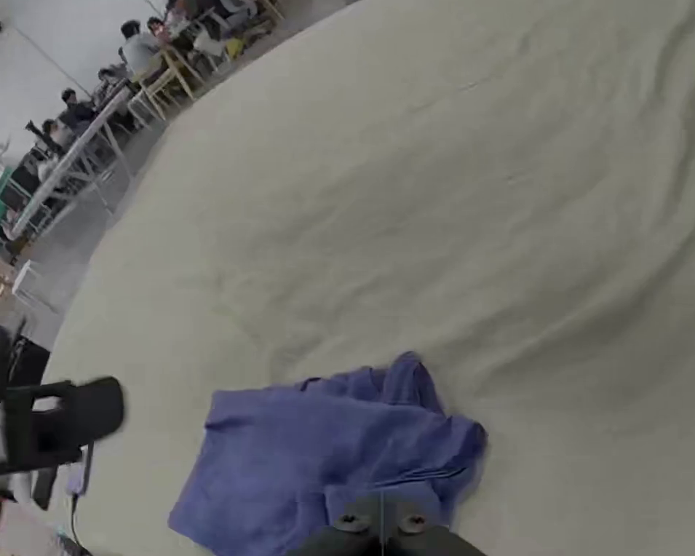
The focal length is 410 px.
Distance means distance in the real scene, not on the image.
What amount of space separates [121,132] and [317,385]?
676.8 cm

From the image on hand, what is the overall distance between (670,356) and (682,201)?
14.3cm

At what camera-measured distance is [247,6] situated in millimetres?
3995

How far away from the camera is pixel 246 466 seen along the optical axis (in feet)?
1.060

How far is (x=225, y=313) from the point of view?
0.519 m

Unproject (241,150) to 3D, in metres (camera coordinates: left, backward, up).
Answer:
(0.223, -0.827, 0.268)

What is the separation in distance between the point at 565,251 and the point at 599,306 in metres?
0.059

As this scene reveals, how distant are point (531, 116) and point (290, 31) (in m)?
4.164

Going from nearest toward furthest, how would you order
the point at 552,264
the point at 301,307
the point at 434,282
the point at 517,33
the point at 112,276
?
the point at 552,264
the point at 434,282
the point at 301,307
the point at 517,33
the point at 112,276

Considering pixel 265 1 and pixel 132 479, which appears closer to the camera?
pixel 132 479

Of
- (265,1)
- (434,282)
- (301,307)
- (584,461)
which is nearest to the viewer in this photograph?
(584,461)

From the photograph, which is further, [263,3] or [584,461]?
[263,3]

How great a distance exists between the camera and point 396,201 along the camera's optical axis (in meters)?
0.455

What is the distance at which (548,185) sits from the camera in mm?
354

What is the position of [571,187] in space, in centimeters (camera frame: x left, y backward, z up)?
(-20.2, -33.7, 8.7)

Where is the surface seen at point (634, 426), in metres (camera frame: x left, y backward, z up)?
(-0.181, -0.208, -0.091)

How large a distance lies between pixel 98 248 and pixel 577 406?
127.0 cm

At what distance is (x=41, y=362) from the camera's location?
161.9cm

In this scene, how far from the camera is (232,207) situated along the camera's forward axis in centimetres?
68.2

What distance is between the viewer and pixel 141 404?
20.68 inches

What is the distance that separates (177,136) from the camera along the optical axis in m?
1.289

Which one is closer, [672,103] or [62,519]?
[672,103]

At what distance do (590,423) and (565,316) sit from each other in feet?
0.271
